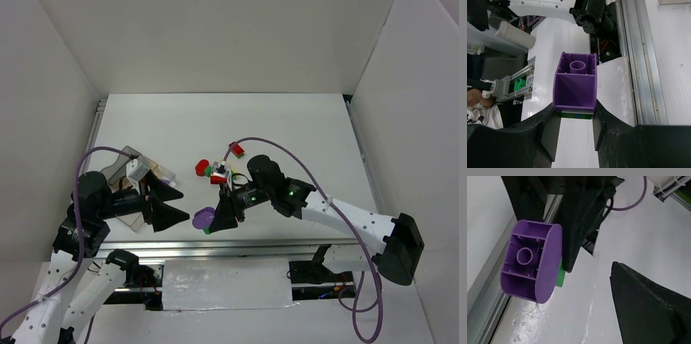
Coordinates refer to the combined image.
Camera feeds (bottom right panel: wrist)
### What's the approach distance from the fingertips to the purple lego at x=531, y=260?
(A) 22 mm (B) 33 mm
B

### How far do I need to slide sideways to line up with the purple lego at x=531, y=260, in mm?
4 mm left.

